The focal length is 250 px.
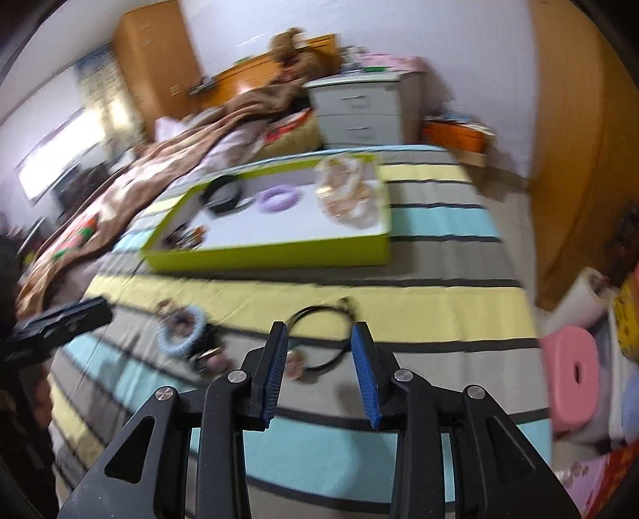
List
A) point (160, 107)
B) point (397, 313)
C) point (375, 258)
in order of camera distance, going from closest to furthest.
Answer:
point (397, 313)
point (375, 258)
point (160, 107)

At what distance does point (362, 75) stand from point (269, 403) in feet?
3.564

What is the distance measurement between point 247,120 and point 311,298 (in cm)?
94.5

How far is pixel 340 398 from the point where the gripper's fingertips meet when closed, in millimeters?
44

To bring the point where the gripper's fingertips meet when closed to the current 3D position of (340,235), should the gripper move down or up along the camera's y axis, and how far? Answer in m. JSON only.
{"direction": "up", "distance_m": 0.067}

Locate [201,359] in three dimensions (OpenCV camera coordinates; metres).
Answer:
(-0.083, 0.065, 0.154)

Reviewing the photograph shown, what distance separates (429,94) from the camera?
927 millimetres

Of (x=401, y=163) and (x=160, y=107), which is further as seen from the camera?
(x=160, y=107)

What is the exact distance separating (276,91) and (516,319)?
1.294 metres

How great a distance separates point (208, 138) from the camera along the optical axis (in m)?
0.893

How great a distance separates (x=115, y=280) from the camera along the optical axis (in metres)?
0.276

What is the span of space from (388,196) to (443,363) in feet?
0.618

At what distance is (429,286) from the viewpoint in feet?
0.558

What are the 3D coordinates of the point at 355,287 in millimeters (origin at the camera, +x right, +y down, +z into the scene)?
(28, 15, 185)

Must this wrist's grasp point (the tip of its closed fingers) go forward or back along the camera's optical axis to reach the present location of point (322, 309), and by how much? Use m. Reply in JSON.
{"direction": "forward", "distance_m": 0.050}

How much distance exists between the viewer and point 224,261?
217 mm

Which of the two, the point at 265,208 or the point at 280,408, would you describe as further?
the point at 265,208

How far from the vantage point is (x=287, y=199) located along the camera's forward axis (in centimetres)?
28.0

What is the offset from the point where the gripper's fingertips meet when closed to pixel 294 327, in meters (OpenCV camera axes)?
(-0.018, 0.006, 0.044)

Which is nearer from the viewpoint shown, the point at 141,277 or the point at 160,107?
the point at 141,277

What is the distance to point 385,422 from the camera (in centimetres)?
6.4

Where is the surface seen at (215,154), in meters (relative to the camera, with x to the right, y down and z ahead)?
(-0.336, -0.373, 0.697)

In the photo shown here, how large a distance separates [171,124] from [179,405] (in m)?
2.241

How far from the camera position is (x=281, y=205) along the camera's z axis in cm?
27.7

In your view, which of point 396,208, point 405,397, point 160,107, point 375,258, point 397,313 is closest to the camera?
point 405,397

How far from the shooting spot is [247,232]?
26.2cm

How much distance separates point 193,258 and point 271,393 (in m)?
0.187
